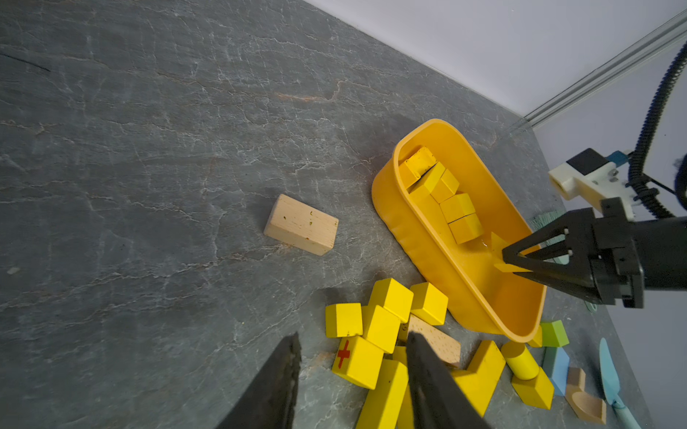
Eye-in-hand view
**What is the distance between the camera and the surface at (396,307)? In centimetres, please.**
23.4

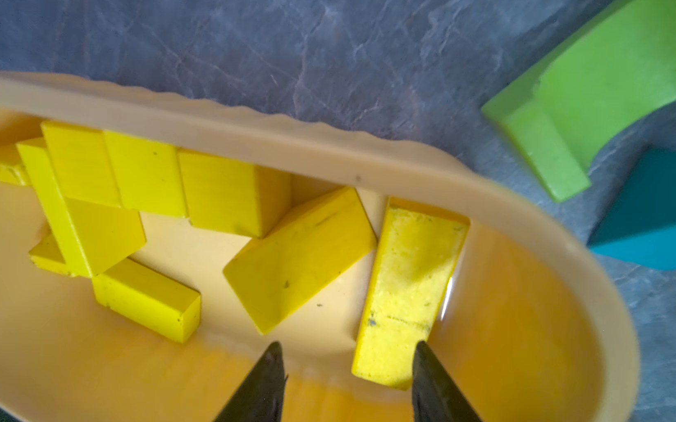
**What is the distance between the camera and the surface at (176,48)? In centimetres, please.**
11.3

